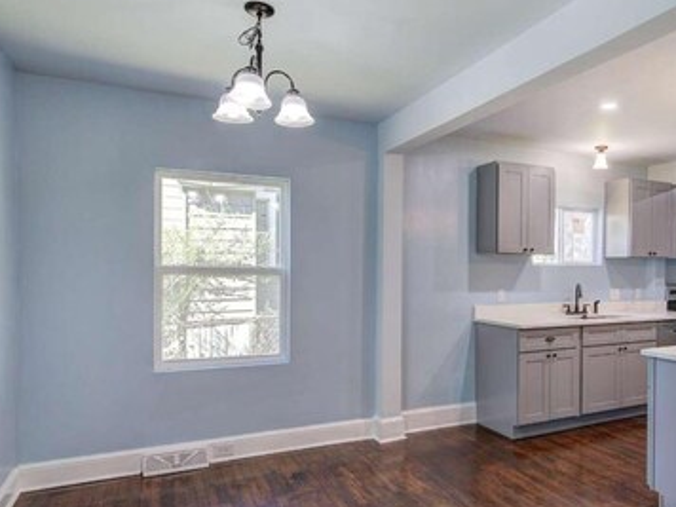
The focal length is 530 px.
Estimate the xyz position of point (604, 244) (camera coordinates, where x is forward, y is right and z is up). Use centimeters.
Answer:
(522, 284, 10)

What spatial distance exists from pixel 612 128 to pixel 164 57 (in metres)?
3.38

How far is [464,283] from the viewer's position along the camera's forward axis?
4624 millimetres

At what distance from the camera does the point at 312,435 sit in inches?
162

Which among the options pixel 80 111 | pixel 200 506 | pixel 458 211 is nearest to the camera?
pixel 200 506

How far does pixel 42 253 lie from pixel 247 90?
202 centimetres

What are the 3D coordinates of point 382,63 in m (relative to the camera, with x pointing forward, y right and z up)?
(3.11, 0.28, 1.10)

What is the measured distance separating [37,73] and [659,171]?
5.70 metres

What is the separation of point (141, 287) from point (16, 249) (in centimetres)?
70

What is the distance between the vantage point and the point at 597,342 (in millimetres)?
4262

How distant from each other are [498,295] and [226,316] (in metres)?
2.40

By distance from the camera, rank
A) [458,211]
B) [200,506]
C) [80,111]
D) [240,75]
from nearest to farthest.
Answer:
[240,75], [200,506], [80,111], [458,211]

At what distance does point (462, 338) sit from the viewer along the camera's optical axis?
4.58m

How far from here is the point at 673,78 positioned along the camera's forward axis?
9.98ft

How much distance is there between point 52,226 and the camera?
3648 mm

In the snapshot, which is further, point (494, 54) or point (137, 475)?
point (137, 475)

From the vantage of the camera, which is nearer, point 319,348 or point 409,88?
point 409,88

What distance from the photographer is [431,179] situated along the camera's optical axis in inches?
180

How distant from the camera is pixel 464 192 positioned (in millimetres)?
4670

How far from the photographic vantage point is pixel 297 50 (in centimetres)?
303

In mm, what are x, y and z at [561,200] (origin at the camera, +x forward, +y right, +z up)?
(5084, 2279, 541)

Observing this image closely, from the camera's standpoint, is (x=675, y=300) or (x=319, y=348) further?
(x=675, y=300)

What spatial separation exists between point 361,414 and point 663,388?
2.34 metres
